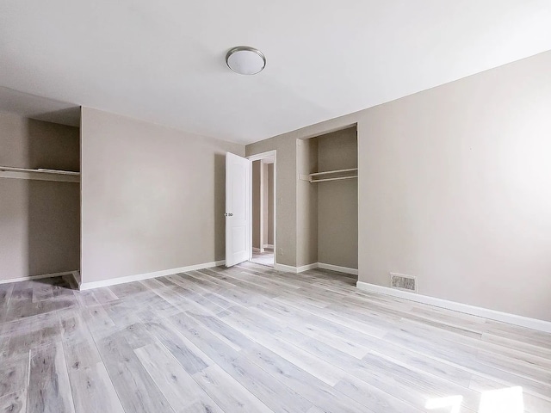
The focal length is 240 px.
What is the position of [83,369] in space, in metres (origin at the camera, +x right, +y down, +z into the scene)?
(-1.31, 1.11, 1.64)

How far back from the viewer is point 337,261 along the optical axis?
4355mm

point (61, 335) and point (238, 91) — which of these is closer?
point (61, 335)

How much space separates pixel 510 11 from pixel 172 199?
4.42m

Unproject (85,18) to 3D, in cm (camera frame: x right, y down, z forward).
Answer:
(-139, -138, 176)

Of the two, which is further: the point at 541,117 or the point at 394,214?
the point at 394,214

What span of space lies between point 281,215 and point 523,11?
3.60m

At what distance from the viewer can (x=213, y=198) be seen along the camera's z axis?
470 cm

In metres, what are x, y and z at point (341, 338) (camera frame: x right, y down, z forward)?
(0.56, 1.12, 2.04)

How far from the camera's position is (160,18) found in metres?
1.76

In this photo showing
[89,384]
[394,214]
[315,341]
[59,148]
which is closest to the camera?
[89,384]

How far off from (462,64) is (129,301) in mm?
4403

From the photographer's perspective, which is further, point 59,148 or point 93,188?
point 59,148

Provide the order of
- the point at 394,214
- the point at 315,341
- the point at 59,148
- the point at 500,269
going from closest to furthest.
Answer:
the point at 315,341 → the point at 500,269 → the point at 394,214 → the point at 59,148

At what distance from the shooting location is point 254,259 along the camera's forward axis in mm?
5469

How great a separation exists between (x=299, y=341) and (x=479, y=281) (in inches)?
78.4

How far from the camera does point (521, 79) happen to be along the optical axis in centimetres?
228

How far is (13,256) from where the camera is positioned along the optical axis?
3666mm

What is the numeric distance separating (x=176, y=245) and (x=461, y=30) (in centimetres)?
444

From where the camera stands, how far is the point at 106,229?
346cm

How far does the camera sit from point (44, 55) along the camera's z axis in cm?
218

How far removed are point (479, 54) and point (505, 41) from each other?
0.19 m

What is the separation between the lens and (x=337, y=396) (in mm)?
1398
